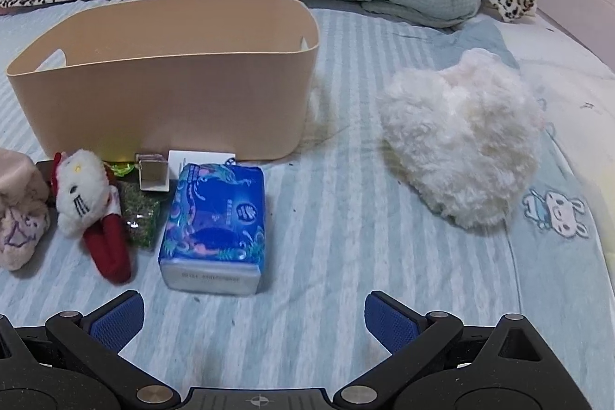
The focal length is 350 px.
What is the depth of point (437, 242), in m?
0.278
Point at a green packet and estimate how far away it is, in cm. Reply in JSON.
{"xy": [141, 220], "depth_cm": 26.4}
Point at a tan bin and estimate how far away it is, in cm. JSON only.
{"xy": [169, 98], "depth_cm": 26.0}
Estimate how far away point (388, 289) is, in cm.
24.9
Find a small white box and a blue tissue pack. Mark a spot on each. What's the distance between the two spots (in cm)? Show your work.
Small white box: pixel (155, 174), depth ≈ 26.5 cm
Blue tissue pack: pixel (215, 227), depth ≈ 23.8 cm
Gap across the image ≈ 6.6 cm
Depth gap = 26.5 − 23.8 = 2.7 cm
Total distance = √(gap across the image² + depth gap²) = √(6.6² + 2.7²) = 7.1 cm
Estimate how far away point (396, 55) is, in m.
0.511
